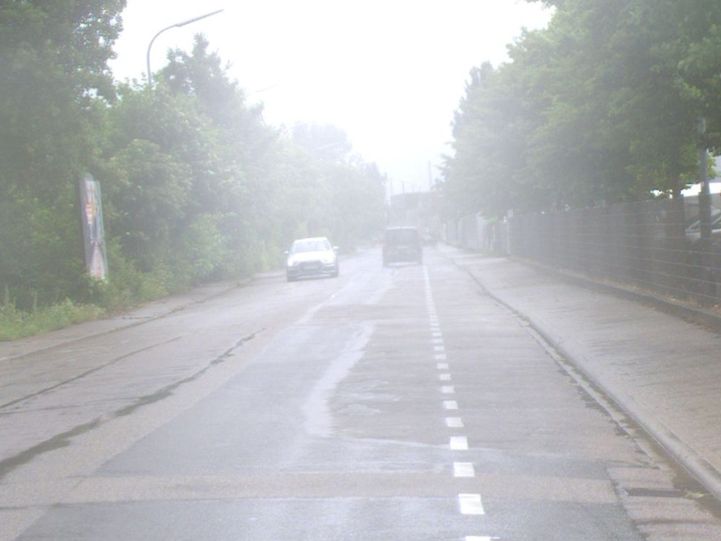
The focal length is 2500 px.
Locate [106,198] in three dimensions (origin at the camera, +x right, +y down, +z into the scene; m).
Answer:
(-6.25, -1.75, 61.84)

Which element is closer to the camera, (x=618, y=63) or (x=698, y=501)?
(x=698, y=501)

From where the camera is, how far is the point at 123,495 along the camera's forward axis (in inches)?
580

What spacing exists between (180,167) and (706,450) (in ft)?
196

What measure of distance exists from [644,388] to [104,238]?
4341 cm

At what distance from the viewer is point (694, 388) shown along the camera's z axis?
78.0 ft

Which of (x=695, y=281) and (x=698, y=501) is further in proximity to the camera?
(x=695, y=281)

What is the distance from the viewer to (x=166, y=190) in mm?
76837

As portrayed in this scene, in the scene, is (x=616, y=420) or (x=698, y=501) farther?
(x=616, y=420)

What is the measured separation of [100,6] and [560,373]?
118ft

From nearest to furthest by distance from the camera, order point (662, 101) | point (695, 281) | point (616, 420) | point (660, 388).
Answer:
point (616, 420) < point (660, 388) < point (662, 101) < point (695, 281)

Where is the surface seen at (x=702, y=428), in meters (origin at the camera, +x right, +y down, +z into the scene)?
(2.68, 1.23, 19.50)

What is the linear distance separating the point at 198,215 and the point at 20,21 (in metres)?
16.7

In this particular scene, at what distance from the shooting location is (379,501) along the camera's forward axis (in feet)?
48.0

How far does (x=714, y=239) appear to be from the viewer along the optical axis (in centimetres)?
3636

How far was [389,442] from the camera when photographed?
1848cm

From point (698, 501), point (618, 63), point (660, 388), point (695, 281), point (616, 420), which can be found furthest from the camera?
point (618, 63)

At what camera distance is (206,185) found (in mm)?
79192

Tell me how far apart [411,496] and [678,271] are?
2763 centimetres

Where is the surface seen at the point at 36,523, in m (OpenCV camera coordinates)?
(-1.77, 1.37, 13.76)

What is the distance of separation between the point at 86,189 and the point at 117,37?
4.33 meters

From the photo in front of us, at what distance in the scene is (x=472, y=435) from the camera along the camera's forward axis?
1923cm

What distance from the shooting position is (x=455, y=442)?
18.6 metres
